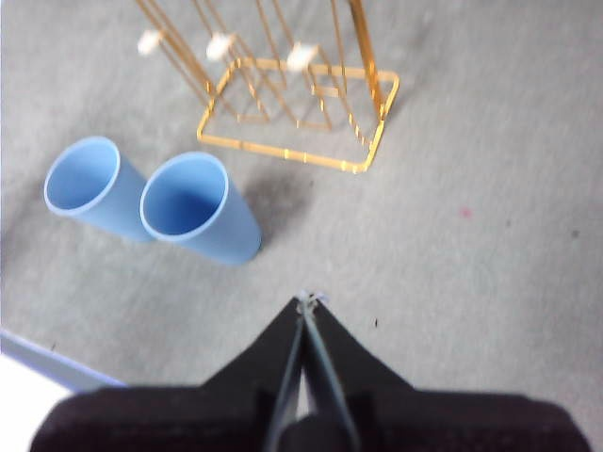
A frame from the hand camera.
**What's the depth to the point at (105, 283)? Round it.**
48 centimetres

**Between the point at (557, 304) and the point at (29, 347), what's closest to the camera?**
The point at (557, 304)

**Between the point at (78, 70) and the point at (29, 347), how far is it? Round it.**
42 centimetres

